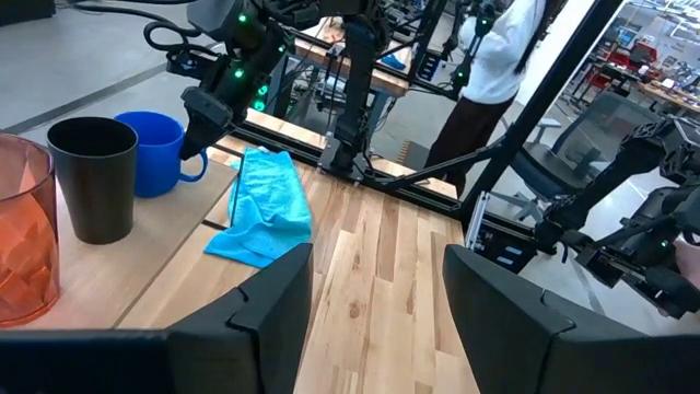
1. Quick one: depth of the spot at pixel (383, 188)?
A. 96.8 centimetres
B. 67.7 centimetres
A.
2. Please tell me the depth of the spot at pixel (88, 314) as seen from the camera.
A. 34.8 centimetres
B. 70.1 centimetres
A.
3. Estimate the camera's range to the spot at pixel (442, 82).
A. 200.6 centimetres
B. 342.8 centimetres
A.
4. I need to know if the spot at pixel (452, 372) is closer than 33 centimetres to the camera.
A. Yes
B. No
B.
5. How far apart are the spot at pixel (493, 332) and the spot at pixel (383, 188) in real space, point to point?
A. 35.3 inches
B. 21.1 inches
A.
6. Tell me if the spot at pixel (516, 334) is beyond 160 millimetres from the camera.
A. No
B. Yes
A.
